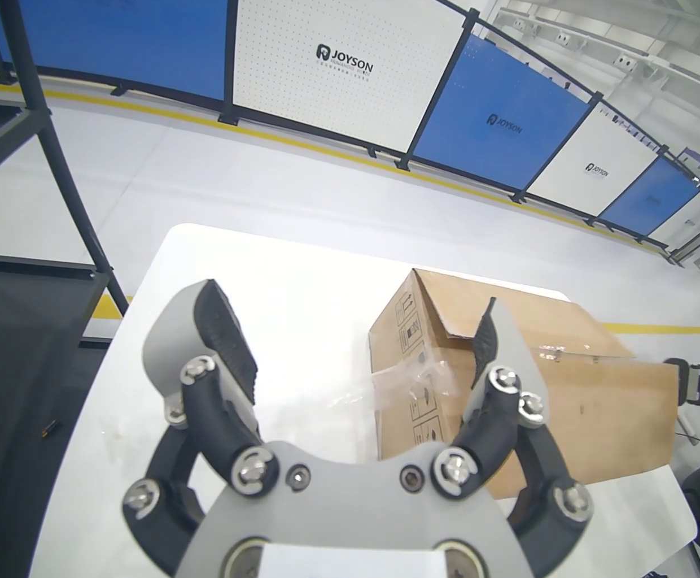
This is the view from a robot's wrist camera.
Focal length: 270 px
Which one is more in the foreground, point [430, 400] or point [593, 251]? Answer: Point [430, 400].
Which one is more in the foreground, point [401, 385] or point [521, 160]? Answer: Point [401, 385].
Which one is more in the foreground, point [551, 188] or point [376, 157]? Answer: Point [376, 157].
In this picture, how far from the camera is point [361, 398]? Answer in m. Round it. Answer: 0.4 m.
Between point [521, 160] and point [361, 398], how far is it? Answer in m. Round it. Answer: 3.3 m.
